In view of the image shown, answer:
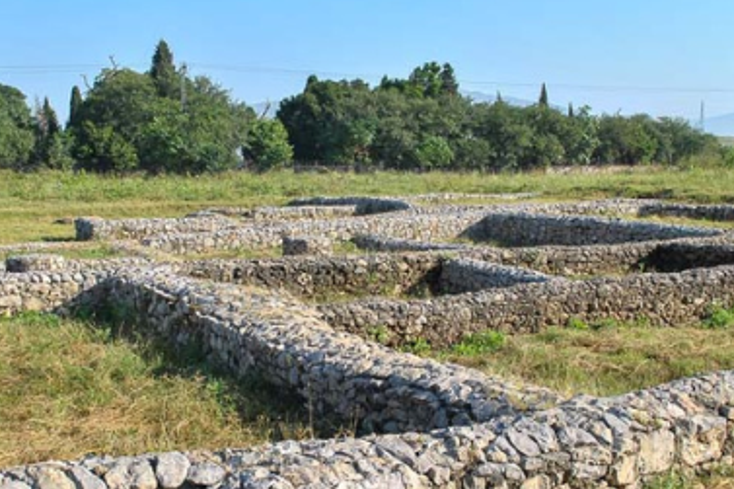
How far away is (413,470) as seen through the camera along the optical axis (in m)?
4.76

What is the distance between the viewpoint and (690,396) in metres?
6.11

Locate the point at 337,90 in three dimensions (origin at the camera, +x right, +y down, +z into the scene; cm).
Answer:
(-211, -1086, 6628)

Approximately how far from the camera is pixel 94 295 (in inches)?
494

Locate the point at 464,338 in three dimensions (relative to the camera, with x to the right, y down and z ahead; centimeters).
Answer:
(108, 105, 1044)

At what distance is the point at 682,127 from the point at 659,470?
249 feet

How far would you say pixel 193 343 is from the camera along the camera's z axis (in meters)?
9.75

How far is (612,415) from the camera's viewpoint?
560 cm

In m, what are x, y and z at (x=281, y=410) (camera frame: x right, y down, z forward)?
(-0.71, 1.36, 7.55)

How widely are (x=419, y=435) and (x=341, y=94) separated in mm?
62025

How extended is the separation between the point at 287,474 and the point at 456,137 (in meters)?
62.5

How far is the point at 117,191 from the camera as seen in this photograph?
119 ft

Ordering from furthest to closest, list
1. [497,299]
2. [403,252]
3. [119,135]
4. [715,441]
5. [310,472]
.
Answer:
[119,135]
[403,252]
[497,299]
[715,441]
[310,472]

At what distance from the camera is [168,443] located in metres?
6.66

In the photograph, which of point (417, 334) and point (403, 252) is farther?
point (403, 252)

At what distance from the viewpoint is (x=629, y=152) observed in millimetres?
72913

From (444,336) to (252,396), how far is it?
3.13 m

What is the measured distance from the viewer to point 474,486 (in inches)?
193

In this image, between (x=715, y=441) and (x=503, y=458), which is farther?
(x=715, y=441)

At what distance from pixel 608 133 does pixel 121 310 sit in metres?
65.1

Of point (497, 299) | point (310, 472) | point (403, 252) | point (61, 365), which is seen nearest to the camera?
point (310, 472)

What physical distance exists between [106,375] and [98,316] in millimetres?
3751

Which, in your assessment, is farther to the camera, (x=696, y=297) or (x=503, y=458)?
(x=696, y=297)
